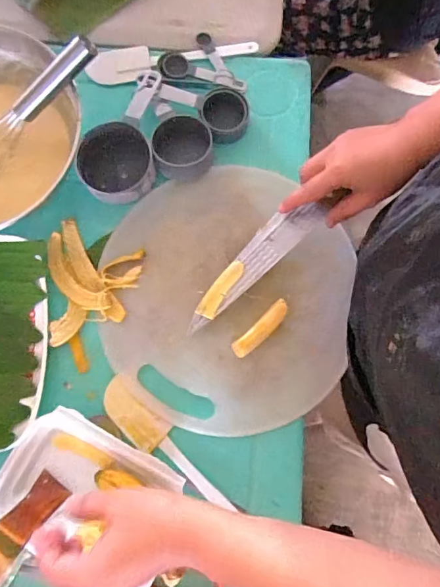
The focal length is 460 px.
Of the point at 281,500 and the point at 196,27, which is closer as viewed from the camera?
the point at 281,500

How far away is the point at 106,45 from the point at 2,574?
0.612m

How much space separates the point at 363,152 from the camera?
412 mm

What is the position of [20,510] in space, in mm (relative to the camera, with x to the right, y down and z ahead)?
(-201, 216, 487)

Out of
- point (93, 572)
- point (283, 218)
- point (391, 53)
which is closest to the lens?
point (93, 572)

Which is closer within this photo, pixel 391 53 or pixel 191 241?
pixel 191 241

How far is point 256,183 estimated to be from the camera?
54.2 centimetres

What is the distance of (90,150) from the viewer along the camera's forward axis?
53.2 cm

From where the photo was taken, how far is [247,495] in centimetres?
50.4

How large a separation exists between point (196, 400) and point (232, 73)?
16.07 inches

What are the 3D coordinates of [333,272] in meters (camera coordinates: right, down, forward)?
(0.131, -0.027, 0.525)

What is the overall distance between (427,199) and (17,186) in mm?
460

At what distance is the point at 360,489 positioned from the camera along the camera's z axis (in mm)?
1182

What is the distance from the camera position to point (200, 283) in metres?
0.524

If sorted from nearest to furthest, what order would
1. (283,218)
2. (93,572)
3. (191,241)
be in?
(93,572) → (283,218) → (191,241)

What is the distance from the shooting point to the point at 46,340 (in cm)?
51.7

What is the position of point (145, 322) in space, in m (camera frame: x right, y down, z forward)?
(-0.084, 0.030, 0.524)

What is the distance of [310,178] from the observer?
44.3cm

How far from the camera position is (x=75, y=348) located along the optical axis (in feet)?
1.741

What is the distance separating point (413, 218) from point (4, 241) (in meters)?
0.441

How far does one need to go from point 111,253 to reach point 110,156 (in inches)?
4.70

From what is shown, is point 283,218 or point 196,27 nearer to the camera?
point 283,218

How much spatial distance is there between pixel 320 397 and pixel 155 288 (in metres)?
0.221
